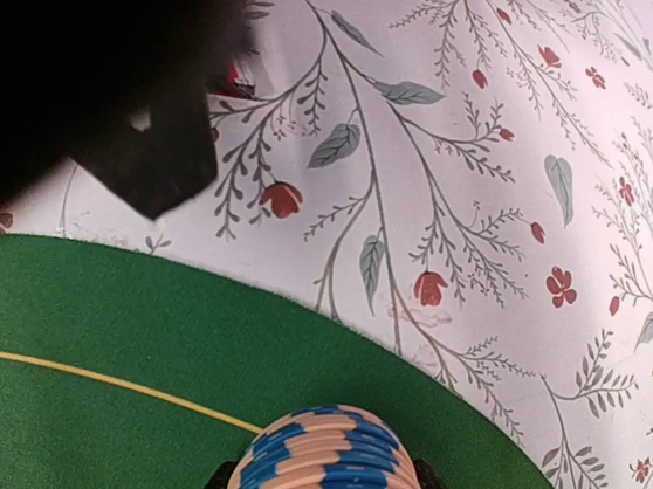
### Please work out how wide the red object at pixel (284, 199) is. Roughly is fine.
1 cm

